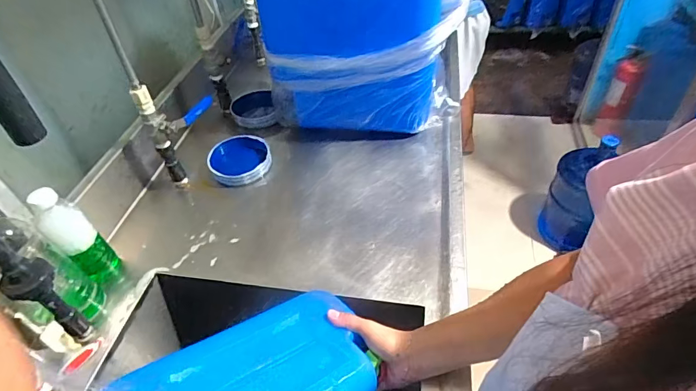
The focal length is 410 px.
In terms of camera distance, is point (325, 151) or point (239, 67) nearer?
point (325, 151)

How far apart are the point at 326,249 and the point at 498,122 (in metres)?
1.799

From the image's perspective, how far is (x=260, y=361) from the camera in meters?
0.468

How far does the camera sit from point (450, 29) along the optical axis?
712 mm

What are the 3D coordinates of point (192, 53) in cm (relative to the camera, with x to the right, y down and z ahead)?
(-39.2, -35.8, 103.2)

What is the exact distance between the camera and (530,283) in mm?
452

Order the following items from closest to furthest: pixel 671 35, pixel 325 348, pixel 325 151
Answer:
pixel 325 348
pixel 325 151
pixel 671 35

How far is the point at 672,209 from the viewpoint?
0.744ft

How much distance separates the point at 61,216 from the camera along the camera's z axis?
22.30 inches

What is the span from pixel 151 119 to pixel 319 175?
0.306 m

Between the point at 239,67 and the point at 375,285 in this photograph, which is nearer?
the point at 375,285

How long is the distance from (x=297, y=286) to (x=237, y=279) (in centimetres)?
9.4

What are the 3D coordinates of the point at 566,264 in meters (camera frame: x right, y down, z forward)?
(0.234, 0.074, 0.438)

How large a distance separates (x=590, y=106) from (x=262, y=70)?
1863 millimetres

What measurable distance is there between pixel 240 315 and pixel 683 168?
579 millimetres

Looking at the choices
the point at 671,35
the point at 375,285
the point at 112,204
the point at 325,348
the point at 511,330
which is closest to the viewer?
the point at 511,330

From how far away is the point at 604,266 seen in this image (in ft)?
0.826

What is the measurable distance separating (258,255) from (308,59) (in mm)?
357

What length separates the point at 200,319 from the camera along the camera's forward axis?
64.9 cm

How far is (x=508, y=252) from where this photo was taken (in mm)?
1925

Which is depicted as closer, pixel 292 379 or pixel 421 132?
pixel 292 379

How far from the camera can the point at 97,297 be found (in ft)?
2.028

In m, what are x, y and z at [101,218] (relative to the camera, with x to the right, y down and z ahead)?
(-0.428, 0.039, 0.712)
